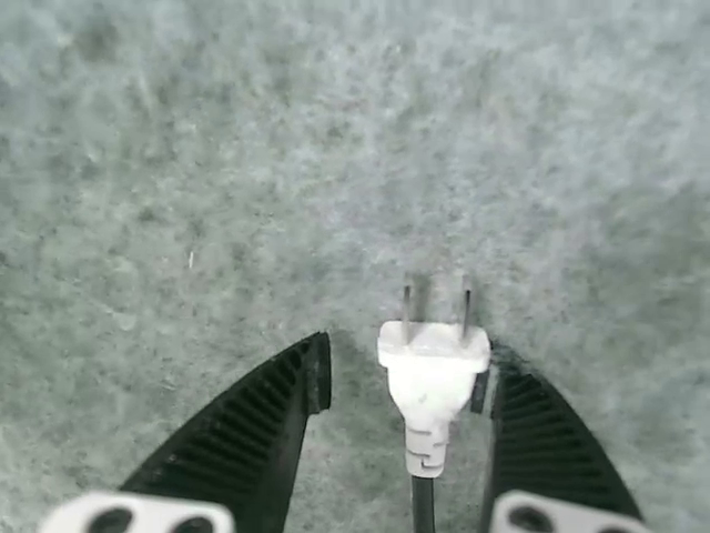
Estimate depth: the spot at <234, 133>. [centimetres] It's 10.6 cm away.
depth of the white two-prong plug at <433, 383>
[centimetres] 10.8 cm, roughly.
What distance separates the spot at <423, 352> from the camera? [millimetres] Around 107 mm.
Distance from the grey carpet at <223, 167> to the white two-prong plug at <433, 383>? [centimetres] That's roughly 6.6 cm.
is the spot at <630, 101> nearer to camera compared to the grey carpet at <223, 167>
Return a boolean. true
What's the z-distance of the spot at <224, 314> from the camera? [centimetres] The spot at <224, 314> sits about 12.6 cm away.
